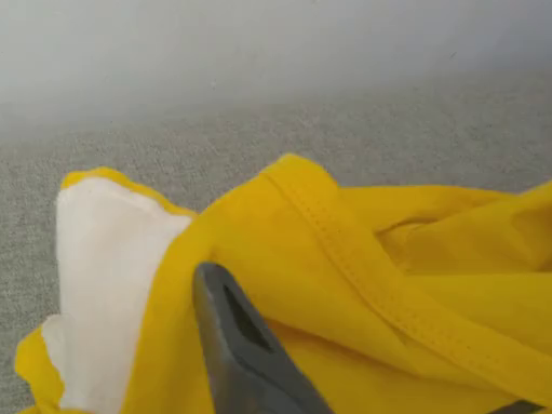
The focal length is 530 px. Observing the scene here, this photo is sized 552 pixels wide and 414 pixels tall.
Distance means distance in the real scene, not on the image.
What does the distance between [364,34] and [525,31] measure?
4.40 inches

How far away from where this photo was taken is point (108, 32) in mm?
307

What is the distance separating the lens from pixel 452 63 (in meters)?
0.411

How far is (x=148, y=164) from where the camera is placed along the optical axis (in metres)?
0.245

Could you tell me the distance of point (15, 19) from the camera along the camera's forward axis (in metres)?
0.280

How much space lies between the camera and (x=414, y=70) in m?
0.407

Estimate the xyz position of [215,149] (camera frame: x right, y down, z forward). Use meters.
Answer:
(-0.029, -0.027, 0.259)

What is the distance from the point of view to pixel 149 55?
329mm

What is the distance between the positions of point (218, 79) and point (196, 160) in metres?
0.128

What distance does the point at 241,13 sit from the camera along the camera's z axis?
0.328 metres

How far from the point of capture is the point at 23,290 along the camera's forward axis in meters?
0.184

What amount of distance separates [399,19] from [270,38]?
8.1 centimetres

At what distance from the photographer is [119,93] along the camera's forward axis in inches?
13.56

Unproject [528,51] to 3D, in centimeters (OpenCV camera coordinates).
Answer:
(16.6, -10.6, 42.3)

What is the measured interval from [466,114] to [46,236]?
21.9 centimetres

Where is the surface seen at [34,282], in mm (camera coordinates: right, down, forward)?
(-90, 30, 187)
